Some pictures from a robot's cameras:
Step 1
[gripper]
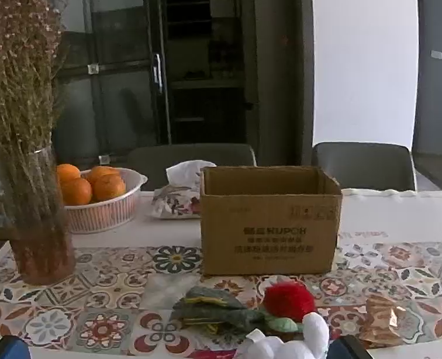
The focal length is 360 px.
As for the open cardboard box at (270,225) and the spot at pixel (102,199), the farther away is the spot at pixel (102,199).
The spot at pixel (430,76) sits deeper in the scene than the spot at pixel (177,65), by 137.6 cm.
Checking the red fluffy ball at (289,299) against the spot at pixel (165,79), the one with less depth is the red fluffy ball at (289,299).
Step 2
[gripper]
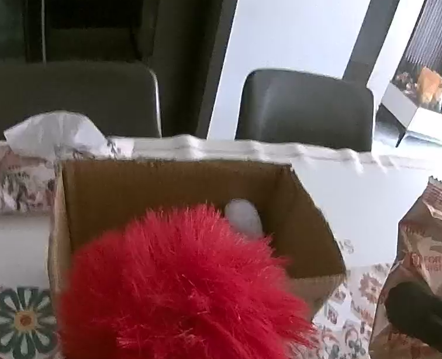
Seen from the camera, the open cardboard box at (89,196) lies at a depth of 33.6 cm.
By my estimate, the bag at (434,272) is 12.7 cm from the camera.
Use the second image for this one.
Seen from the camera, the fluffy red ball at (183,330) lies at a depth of 6.6 cm.
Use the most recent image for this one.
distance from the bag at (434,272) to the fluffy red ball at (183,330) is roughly 11.5 cm
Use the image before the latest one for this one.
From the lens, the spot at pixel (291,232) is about 57.8 cm away.
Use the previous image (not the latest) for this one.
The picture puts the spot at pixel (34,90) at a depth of 49.8 cm.
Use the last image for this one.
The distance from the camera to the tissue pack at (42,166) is 42.5 cm.
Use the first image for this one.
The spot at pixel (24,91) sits 47.7 cm from the camera.
